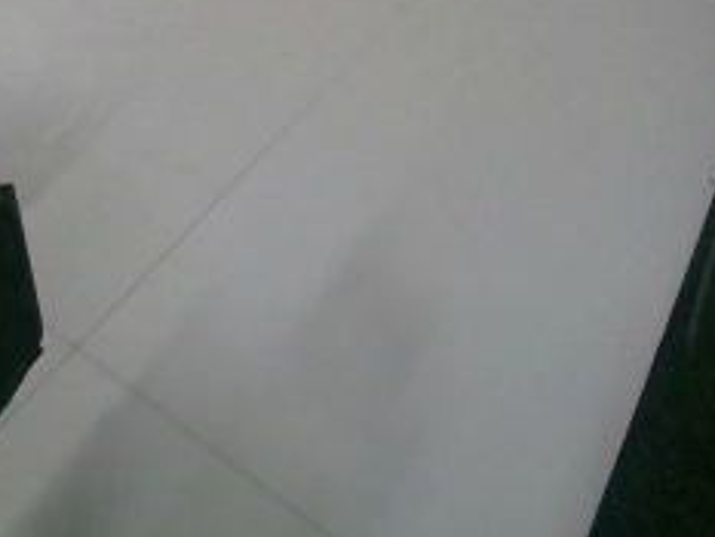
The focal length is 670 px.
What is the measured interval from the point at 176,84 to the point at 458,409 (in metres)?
0.109

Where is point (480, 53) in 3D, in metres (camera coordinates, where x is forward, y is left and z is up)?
(0.210, -0.038, 0.067)

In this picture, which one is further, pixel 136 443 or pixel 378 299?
pixel 378 299

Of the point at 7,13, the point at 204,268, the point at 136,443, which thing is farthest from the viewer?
the point at 7,13

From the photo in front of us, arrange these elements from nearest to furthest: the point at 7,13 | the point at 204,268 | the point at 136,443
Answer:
the point at 136,443 < the point at 204,268 < the point at 7,13

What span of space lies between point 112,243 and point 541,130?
12.7 cm

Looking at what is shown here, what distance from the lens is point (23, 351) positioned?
79 mm

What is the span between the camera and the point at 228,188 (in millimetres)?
161

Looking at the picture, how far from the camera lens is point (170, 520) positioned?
121 mm

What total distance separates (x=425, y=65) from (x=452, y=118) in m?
0.021

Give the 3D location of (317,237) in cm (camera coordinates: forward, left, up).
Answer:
(16.1, 1.0, 0.7)

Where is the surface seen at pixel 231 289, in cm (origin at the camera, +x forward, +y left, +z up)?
(14.8, 2.8, -0.5)

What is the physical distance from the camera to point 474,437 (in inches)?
5.75

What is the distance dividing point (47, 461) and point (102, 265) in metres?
0.043

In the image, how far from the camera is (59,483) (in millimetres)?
119

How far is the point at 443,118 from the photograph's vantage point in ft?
0.630

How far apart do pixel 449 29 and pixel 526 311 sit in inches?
3.84

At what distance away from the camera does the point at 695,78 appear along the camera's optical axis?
233 mm

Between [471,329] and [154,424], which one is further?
[471,329]

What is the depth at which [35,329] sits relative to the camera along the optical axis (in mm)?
82

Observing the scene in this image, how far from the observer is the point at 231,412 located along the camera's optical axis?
5.29 inches

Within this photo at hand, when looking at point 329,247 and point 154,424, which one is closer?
point 154,424

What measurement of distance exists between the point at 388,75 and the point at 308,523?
12.6 cm
